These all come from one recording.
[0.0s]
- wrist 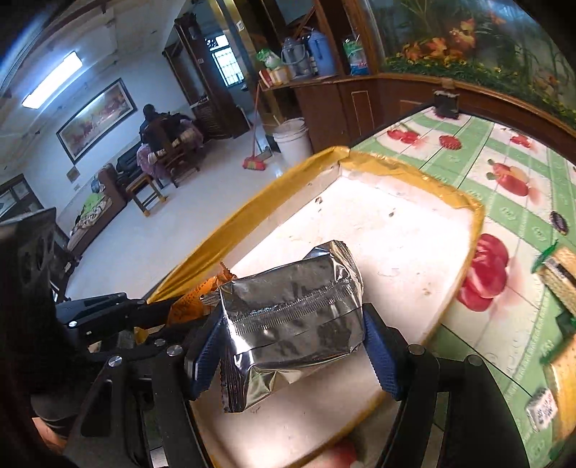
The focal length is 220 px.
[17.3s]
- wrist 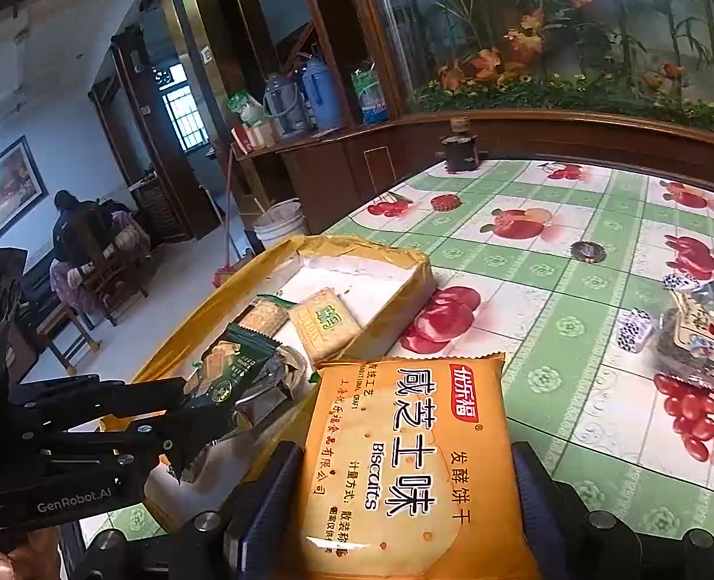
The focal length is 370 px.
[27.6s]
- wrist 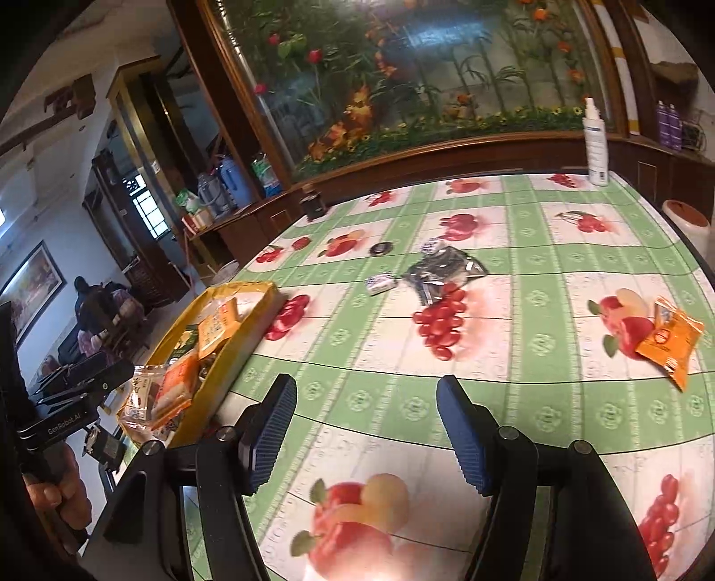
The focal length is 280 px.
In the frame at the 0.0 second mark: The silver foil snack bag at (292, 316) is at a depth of ten centimetres.
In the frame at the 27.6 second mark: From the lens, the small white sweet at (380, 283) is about thirty-two centimetres away.
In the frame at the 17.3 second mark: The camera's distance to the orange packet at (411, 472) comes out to ten centimetres.
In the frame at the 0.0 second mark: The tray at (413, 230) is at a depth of nineteen centimetres.
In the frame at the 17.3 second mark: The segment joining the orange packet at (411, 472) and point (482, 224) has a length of thirty-seven centimetres.
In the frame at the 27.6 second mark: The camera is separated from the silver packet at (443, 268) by twenty-eight centimetres.
